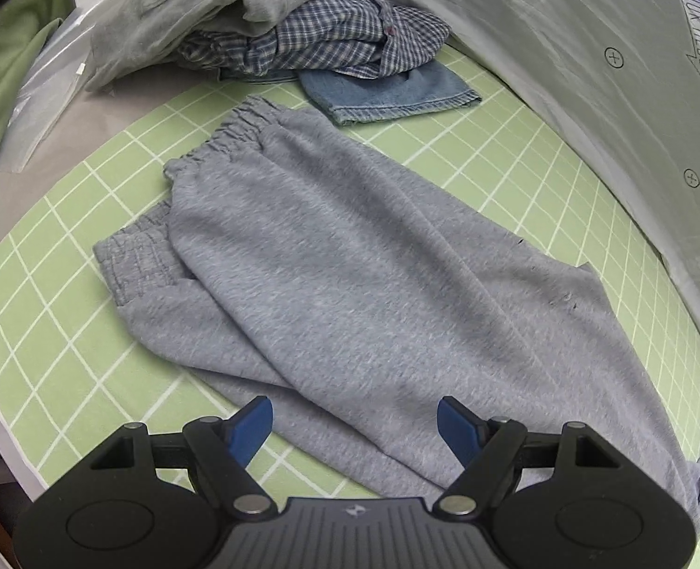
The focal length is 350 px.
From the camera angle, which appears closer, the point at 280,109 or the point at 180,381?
the point at 180,381

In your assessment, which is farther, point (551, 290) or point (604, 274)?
point (604, 274)

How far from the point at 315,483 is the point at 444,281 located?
156 millimetres

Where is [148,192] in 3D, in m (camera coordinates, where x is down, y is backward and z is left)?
(-0.074, -0.227, 0.152)

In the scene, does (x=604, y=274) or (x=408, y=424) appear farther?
(x=604, y=274)

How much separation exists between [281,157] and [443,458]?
0.235 meters

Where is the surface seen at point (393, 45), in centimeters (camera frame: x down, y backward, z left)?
(-25.6, -30.7, -4.5)

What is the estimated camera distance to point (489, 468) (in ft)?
0.223

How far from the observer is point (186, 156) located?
0.226 m

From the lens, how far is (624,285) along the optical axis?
0.317m

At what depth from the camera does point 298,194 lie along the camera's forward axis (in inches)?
9.16

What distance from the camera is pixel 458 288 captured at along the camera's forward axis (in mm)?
234

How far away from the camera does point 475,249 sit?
0.816 ft

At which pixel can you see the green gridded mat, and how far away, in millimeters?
(66, 308), 180 millimeters

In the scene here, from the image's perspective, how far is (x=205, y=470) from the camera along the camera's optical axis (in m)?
0.066

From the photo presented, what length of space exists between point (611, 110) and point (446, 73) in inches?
9.30

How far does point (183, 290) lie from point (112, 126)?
20.2 cm

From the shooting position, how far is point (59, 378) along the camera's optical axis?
0.162 metres
